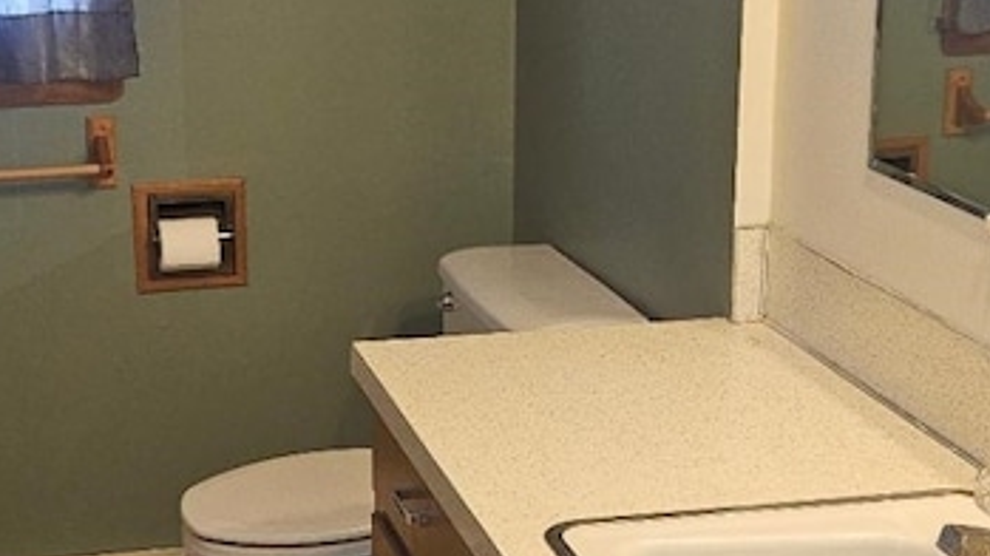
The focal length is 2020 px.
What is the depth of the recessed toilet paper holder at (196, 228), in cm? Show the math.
Edges: (132, 235), (247, 235)
Actual span ≈ 20.4 cm
Span in pixels = 247 - 132 = 115 px
Distance = focal length * actual span / span in pixels = 2020 * 20.4 / 115 = 358.3 cm
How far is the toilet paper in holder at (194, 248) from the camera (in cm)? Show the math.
Edges: (157, 235), (230, 235)
Actual span ≈ 12.8 cm
Span in pixels = 230 - 157 = 73 px
Distance = focal length * actual span / span in pixels = 2020 * 12.8 / 73 = 354.2 cm
